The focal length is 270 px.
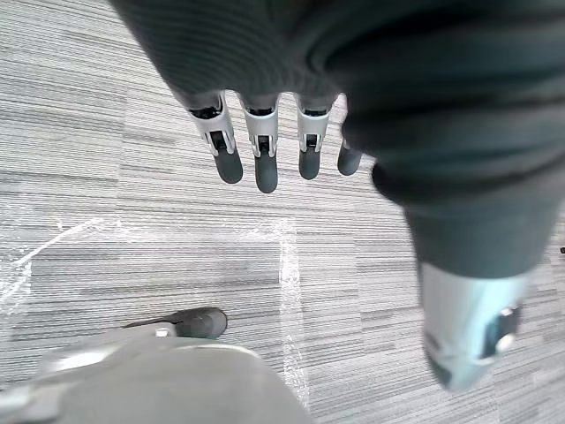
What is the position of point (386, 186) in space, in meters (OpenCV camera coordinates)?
(0.023, -0.008, 0.065)

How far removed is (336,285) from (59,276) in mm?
539

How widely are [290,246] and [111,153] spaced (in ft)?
1.300

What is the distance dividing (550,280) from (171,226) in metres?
1.365

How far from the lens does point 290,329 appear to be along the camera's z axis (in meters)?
0.582

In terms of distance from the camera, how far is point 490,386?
0.793 metres

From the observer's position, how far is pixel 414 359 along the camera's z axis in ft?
2.294

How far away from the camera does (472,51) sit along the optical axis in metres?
0.041

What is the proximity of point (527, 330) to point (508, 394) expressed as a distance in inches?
9.22

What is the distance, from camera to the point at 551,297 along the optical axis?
1.020m

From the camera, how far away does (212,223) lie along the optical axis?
550 mm

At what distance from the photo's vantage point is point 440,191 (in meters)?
0.055

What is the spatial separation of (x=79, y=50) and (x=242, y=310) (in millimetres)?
594

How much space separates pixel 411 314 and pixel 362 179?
387 millimetres

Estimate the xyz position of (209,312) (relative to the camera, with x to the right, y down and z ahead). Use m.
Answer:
(-0.154, 0.179, 0.512)

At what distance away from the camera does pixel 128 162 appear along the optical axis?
51.0 cm

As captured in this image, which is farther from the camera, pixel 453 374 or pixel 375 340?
pixel 375 340

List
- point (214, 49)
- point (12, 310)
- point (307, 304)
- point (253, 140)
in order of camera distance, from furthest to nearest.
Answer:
point (307, 304) > point (12, 310) > point (253, 140) > point (214, 49)

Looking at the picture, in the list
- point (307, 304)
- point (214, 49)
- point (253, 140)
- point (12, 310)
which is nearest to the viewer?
point (214, 49)

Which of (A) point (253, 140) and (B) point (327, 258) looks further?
(B) point (327, 258)

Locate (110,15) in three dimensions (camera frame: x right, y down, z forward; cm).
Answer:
(-36.3, -41.1, 54.0)

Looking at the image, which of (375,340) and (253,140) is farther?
(375,340)

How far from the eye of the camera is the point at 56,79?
49.0 centimetres
